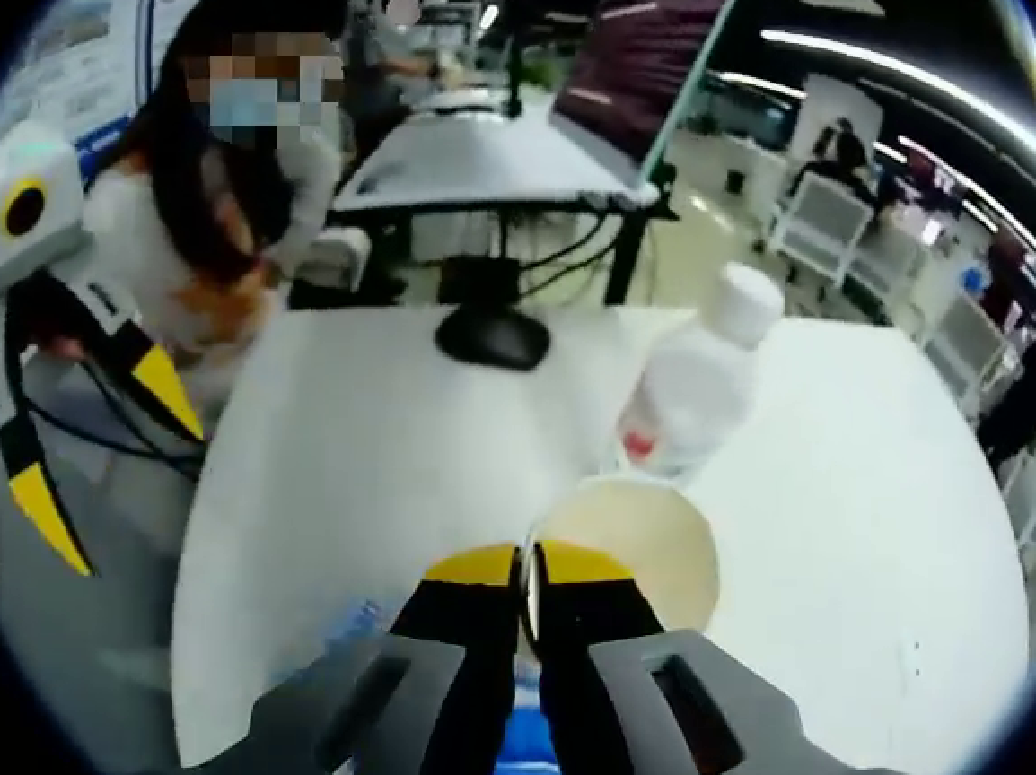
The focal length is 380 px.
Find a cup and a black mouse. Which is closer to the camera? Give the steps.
Cup: pixel (661, 551), depth ≈ 11.3 cm
Black mouse: pixel (492, 339), depth ≈ 31.9 cm
Compare the depths: 11.3 < 31.9
Closer to the camera: cup
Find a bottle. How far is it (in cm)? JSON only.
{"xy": [701, 383], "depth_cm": 15.1}
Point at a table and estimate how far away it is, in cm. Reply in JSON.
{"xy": [327, 418], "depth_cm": 27.0}
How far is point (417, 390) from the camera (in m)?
0.30
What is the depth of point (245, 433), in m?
0.25
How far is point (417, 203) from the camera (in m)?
0.26
